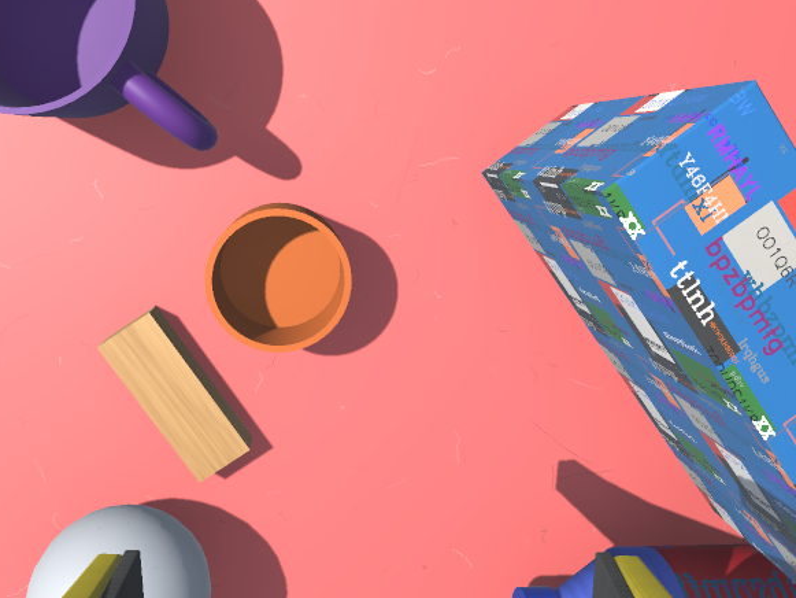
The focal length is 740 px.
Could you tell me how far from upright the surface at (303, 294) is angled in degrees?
90
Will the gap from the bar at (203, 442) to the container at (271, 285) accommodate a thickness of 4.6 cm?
No.
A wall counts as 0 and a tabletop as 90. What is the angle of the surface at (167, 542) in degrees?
13
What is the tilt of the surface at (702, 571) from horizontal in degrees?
73
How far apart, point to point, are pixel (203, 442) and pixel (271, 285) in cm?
6.7
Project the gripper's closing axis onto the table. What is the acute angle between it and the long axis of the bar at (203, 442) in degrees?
57
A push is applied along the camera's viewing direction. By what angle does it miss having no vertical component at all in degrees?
76
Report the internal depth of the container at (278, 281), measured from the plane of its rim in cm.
2.7
